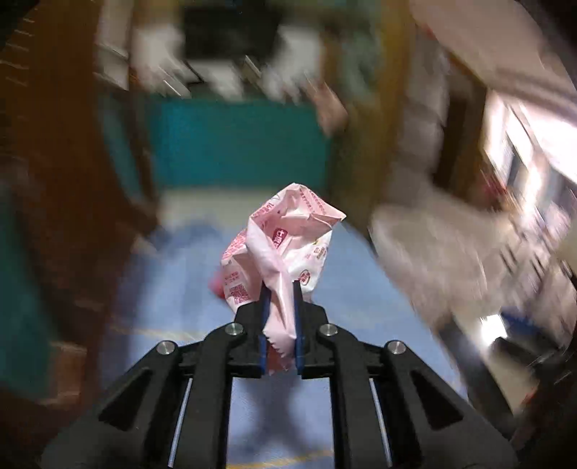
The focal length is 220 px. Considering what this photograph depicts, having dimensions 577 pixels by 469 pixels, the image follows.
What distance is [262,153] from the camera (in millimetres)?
1567

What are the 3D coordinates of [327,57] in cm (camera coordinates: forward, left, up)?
(159.3, -45.5, 167.9)

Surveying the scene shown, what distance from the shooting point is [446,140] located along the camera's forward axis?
280.2 cm

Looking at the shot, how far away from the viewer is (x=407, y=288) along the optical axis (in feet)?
1.06

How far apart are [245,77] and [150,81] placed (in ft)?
2.81

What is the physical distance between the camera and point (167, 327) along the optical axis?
0.23 metres

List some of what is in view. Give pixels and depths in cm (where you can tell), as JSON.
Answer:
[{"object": "pink wrapper", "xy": [279, 248]}, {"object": "blue cloth", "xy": [361, 289], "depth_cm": 33.3}]

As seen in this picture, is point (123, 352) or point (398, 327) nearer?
point (123, 352)

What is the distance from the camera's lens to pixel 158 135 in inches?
43.36

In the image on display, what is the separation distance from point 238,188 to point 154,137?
30.17 inches

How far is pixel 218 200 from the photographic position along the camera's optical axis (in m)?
1.64

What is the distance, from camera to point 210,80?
1.40 m

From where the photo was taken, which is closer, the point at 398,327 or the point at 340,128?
the point at 398,327

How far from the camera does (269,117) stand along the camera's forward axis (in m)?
1.44

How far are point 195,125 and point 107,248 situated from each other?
1.47 meters

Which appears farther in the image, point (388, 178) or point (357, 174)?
point (357, 174)

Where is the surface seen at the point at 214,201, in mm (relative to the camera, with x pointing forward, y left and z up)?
(1615, 489, 241)

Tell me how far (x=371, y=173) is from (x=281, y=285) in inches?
50.42
